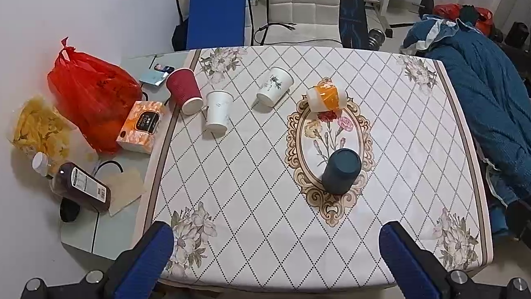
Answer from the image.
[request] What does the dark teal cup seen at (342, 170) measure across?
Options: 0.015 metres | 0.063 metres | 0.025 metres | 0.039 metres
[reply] 0.063 metres
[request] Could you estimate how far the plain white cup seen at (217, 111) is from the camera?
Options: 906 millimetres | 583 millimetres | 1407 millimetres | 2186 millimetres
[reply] 583 millimetres
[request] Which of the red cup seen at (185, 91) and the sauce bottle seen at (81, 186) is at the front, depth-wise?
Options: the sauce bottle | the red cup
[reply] the sauce bottle
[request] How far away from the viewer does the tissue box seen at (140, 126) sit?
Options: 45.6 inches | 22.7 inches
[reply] 22.7 inches
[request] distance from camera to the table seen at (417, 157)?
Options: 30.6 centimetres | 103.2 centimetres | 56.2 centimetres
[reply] 56.2 centimetres
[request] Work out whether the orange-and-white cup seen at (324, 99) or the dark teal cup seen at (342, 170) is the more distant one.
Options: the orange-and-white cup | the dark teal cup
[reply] the orange-and-white cup
